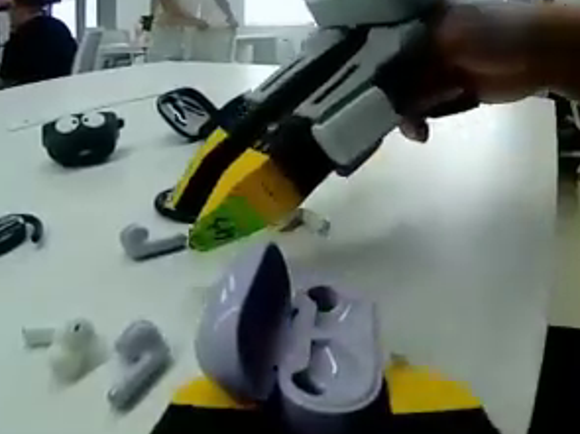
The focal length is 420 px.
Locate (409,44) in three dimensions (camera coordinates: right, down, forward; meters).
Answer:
(0.049, -0.070, 0.155)

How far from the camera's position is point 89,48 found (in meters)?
2.005

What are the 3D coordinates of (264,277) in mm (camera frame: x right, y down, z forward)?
(-6, 14, 94)

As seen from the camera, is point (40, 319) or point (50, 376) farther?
point (40, 319)

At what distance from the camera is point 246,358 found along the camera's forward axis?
79 millimetres

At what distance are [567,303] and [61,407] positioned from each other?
1519mm

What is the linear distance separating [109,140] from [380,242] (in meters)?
0.246

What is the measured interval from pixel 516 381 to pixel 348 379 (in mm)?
76

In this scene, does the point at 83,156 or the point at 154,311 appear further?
the point at 83,156

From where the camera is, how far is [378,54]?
161mm

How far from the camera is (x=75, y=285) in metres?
0.171

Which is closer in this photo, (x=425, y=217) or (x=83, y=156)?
(x=425, y=217)

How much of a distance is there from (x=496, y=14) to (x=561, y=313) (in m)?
1.346

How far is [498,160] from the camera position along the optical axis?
1.080 feet

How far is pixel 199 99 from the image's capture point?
1.386 feet

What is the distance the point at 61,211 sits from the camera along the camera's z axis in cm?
24.0

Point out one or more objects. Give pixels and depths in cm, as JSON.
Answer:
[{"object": "table", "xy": [118, 209], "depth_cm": 24.5}, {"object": "lilac earbud case", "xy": [282, 340], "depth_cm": 9.1}]

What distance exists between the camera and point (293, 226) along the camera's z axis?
22.5cm
